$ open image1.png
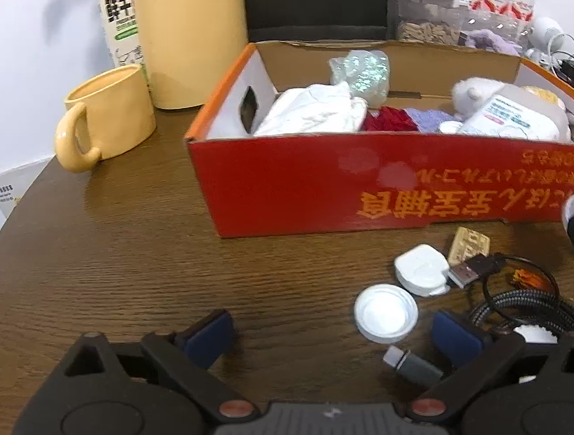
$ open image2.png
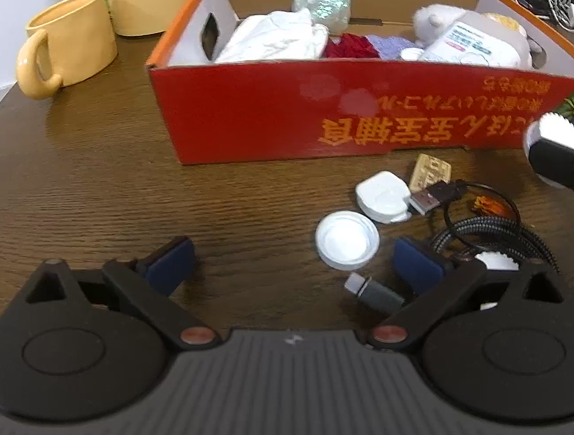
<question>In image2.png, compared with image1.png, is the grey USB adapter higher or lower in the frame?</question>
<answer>higher</answer>
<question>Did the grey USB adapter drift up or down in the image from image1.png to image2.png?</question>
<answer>up</answer>
